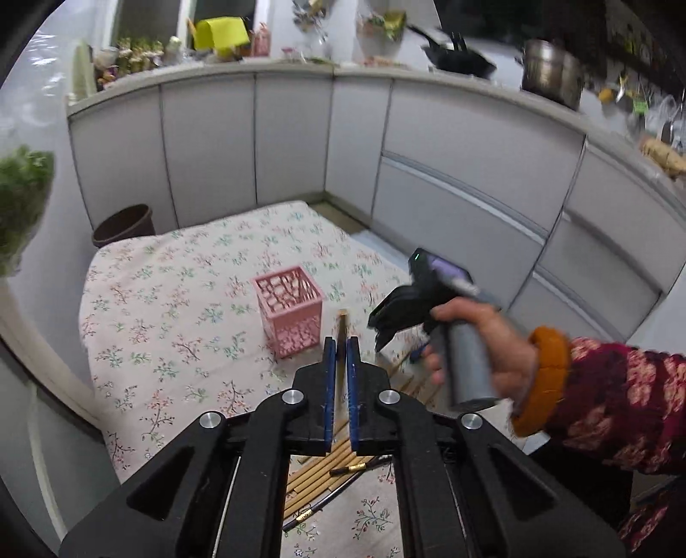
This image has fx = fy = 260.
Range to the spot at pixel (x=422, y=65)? Approx. 1096 millimeters
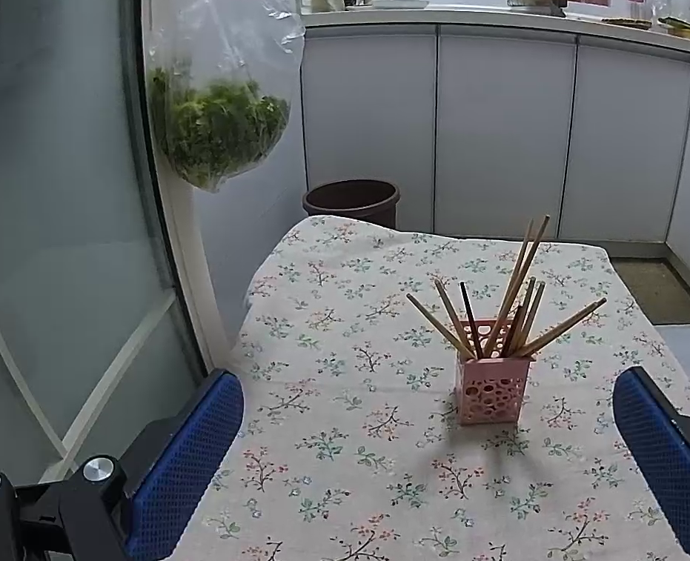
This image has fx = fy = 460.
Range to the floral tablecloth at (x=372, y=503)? Approx. 404 millimeters
